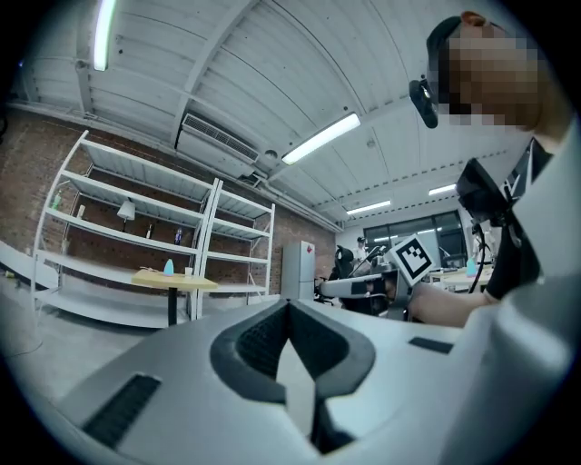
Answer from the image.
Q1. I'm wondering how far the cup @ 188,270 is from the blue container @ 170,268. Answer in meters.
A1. 0.18

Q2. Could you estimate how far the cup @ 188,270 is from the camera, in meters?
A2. 1.04

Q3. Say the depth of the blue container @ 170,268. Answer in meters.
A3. 0.88

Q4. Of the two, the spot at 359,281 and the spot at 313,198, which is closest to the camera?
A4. spot at 359,281

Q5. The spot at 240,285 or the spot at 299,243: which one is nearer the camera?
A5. spot at 240,285

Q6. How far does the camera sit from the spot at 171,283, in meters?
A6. 0.67

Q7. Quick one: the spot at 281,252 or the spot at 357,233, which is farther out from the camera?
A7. spot at 357,233

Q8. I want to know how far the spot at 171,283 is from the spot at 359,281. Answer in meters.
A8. 1.01

